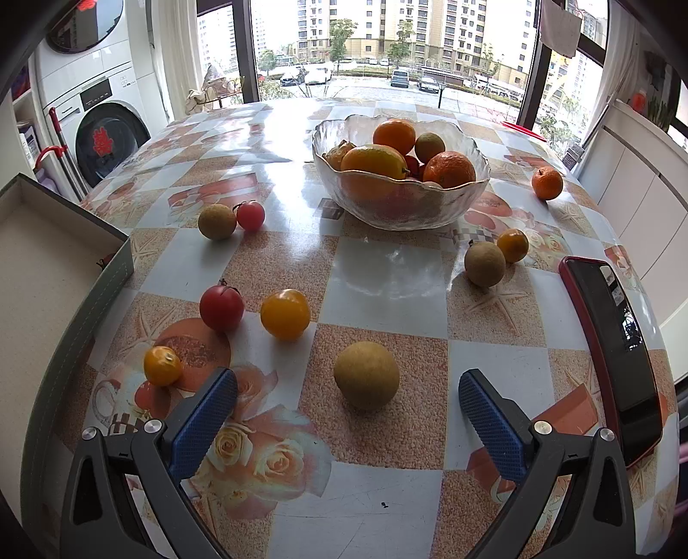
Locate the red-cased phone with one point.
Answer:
(614, 356)

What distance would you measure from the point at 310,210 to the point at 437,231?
0.093 meters

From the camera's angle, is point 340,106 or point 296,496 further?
point 340,106

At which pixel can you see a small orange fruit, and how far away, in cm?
(162,365), 10.2 cm

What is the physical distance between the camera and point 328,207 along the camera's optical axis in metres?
0.190

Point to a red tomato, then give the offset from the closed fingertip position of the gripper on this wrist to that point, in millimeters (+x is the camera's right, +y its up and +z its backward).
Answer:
(222,307), offset (-59, 29, 14)

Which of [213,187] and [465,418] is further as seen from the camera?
[213,187]

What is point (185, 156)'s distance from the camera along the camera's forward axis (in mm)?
275

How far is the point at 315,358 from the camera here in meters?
0.121

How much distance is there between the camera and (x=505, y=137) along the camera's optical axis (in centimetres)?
31.3

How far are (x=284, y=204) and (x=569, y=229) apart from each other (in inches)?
10.53

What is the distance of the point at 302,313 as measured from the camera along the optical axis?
0.385ft

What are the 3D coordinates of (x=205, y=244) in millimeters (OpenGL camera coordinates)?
(-101, 35, -168)

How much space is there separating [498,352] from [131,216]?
0.331m

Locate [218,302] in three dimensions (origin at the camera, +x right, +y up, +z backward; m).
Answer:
(-0.061, -0.004, -0.117)

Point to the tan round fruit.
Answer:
(366,374)

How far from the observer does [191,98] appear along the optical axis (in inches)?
37.10

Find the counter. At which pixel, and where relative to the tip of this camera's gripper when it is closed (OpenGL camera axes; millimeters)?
(387, 275), offset (23, 46, -20)

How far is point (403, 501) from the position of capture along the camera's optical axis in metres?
0.082

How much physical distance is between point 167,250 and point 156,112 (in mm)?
1882

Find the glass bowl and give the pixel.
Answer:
[402, 210]

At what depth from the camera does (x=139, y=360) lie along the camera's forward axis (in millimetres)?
115

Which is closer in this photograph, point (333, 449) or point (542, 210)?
point (333, 449)
